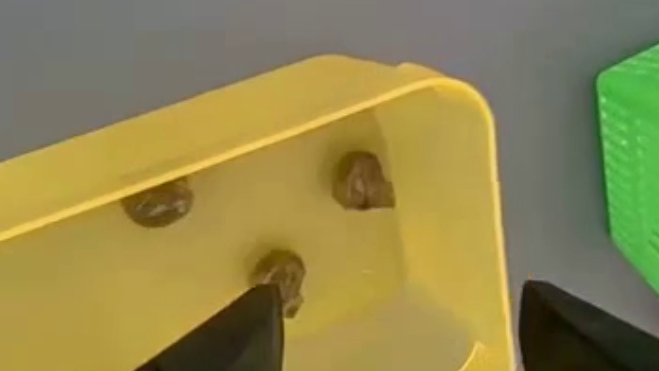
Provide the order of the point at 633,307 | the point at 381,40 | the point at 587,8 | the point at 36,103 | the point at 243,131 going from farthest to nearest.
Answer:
the point at 633,307
the point at 587,8
the point at 381,40
the point at 36,103
the point at 243,131

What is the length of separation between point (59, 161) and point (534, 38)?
6.62 inches

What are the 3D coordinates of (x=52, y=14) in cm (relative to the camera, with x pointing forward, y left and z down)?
(17.4, 7.7, -4.7)

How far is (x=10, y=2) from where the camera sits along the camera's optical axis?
17.0cm

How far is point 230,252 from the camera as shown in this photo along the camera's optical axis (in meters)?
0.220

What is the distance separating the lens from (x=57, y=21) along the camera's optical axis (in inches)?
6.91

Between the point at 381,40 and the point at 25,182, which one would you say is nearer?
the point at 25,182

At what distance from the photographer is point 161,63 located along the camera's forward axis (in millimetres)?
189

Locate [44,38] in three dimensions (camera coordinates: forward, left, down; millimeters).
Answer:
(176, 80, -41)

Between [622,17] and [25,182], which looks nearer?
[25,182]

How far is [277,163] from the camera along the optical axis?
0.213m

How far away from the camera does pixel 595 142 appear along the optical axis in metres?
0.260

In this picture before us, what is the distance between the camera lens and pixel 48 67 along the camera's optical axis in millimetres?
179

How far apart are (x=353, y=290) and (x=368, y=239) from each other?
0.074 feet

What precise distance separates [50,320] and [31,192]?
0.078 meters

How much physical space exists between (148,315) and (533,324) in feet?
0.508

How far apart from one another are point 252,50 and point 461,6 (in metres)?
0.074

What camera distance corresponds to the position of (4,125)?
181mm

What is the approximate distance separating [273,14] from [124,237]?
8.7cm

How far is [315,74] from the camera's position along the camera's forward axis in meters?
0.188

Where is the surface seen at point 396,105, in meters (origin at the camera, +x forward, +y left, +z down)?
(0.200, -0.022, -0.026)

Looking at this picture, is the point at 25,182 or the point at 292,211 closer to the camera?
the point at 25,182

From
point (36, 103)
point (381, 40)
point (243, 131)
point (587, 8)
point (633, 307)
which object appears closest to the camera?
point (243, 131)
